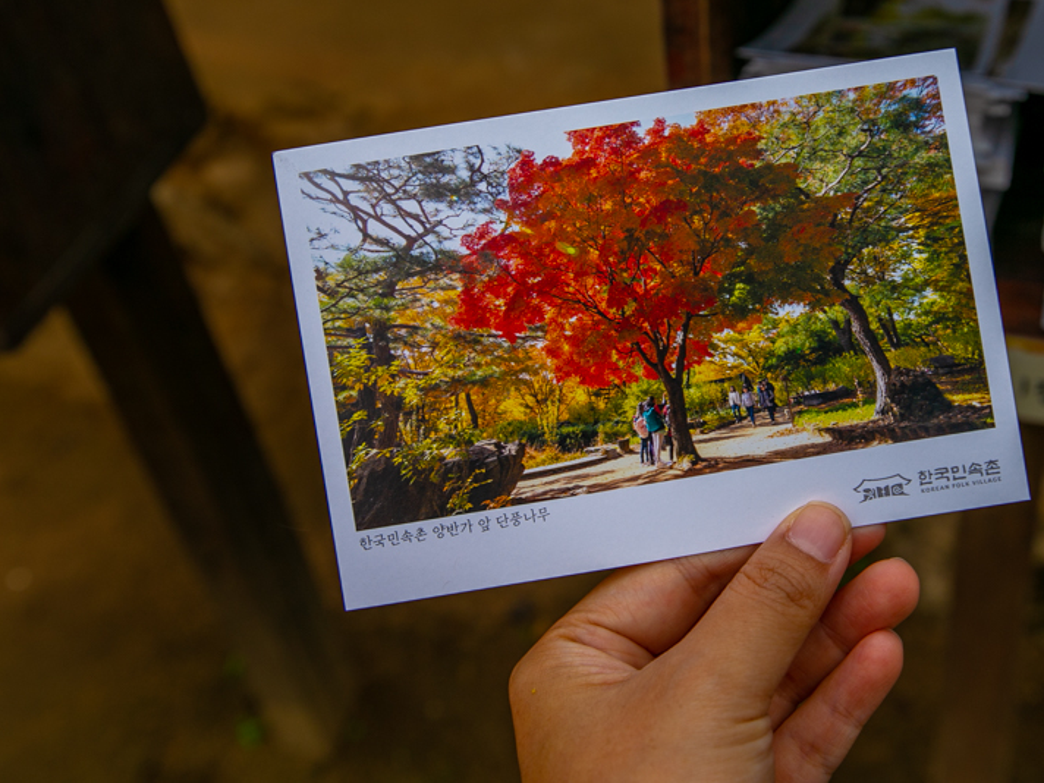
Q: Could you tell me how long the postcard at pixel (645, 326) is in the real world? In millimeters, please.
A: 148
